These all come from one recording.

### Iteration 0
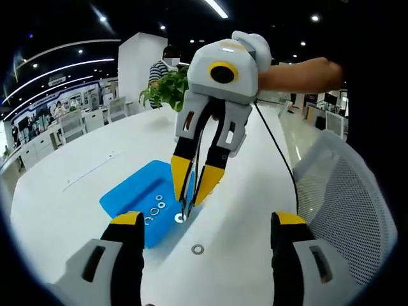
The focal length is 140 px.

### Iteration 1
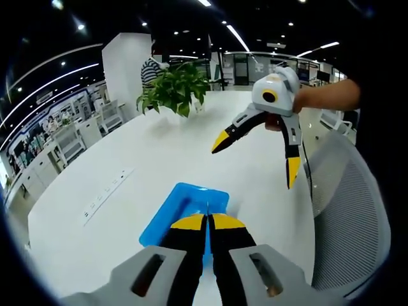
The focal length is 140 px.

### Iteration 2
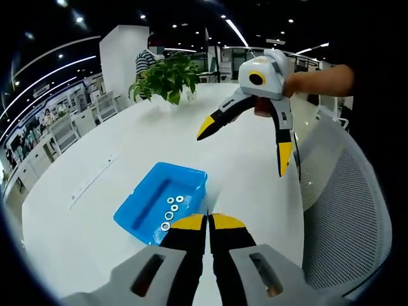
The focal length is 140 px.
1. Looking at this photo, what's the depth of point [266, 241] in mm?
Point [266, 241] sits about 181 millimetres away.
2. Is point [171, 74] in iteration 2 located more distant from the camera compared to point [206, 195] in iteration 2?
Yes
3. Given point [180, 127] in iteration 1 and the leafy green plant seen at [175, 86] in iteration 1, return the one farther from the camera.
Point [180, 127] in iteration 1, I'd say.
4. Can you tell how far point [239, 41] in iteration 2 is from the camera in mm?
4149 millimetres.
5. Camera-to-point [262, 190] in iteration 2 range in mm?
It's roughly 276 millimetres from the lens.
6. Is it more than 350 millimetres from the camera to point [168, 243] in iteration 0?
No
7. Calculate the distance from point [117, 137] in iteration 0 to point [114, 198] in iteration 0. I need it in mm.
approx 494 millimetres
